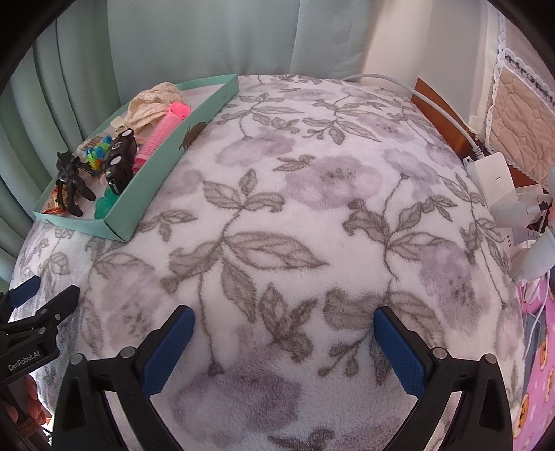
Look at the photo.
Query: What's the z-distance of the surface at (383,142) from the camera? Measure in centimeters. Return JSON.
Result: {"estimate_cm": 18.7}
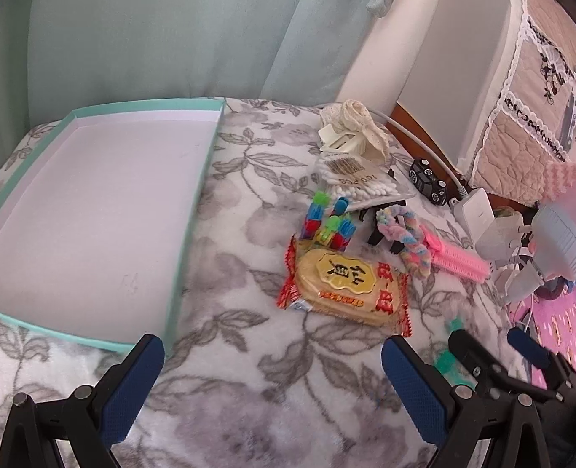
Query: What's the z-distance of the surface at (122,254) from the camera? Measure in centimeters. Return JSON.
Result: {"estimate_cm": 16.2}
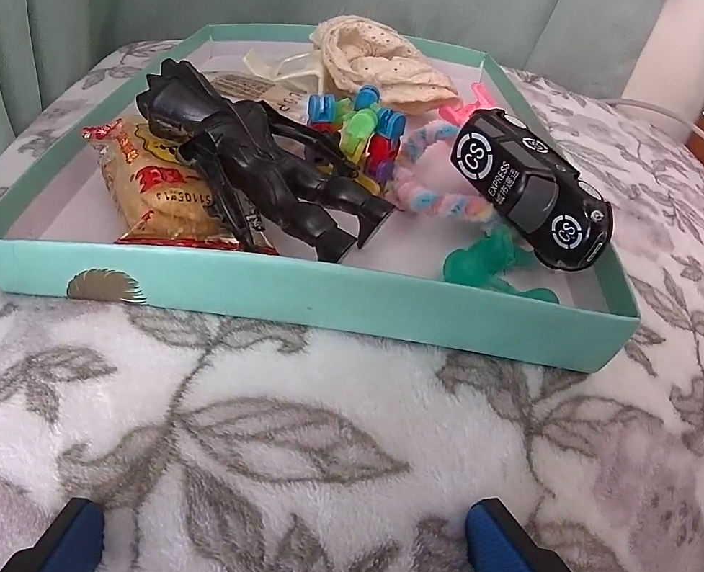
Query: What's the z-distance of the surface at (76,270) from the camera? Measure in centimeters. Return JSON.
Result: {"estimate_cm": 12.2}
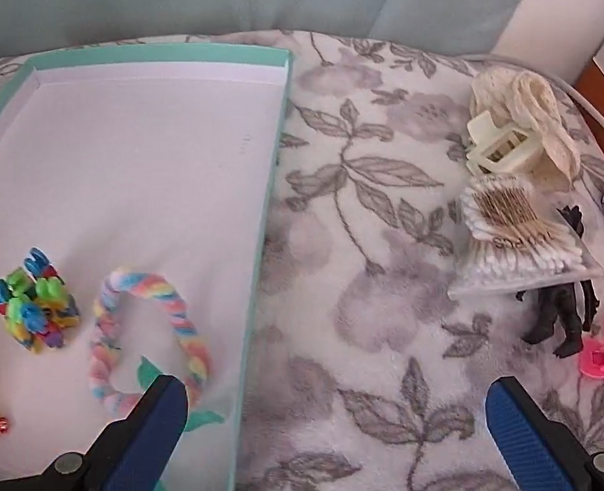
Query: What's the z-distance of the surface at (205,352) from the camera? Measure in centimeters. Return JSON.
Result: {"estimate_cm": 17.6}
